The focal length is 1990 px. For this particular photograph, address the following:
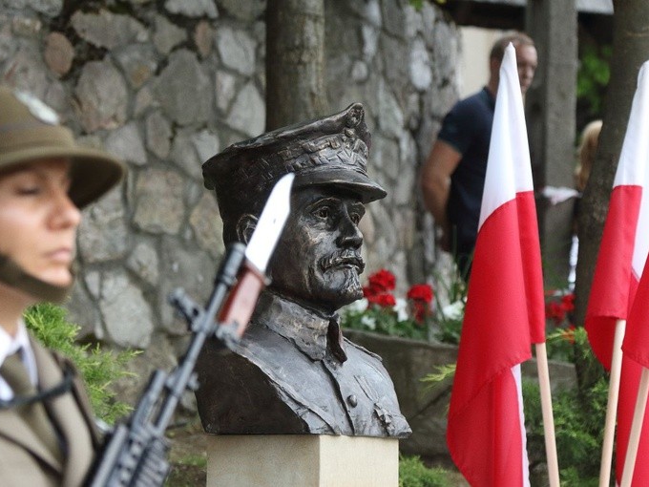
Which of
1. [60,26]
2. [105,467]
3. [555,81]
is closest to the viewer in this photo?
[105,467]

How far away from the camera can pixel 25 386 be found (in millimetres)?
3108

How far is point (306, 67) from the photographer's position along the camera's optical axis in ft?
26.5

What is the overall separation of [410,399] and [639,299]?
276 cm

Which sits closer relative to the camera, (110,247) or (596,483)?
(596,483)

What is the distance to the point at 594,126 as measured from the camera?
11931 millimetres

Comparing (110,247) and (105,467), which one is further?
(110,247)

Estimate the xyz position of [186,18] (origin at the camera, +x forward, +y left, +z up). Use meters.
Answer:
(10.12, 0.70, 1.14)

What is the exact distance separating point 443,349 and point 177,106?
6.87 ft

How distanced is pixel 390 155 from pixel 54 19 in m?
3.29

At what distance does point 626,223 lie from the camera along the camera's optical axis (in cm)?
652

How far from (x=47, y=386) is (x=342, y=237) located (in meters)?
2.74

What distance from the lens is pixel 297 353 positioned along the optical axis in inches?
230

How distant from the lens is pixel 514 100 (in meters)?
6.50

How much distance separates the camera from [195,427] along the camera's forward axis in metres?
9.32

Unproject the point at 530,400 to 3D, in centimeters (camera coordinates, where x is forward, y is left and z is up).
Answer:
(774, -80, -61)

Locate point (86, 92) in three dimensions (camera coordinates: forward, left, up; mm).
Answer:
(9457, 1132, 719)

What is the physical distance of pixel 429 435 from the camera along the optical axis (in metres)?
8.76

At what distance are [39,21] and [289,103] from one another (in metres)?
1.76

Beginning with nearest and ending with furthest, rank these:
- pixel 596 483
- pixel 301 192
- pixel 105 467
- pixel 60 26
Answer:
pixel 105 467 < pixel 301 192 < pixel 596 483 < pixel 60 26

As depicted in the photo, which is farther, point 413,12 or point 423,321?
point 413,12

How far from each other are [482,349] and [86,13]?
3.85 metres

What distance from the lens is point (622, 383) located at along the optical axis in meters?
6.68
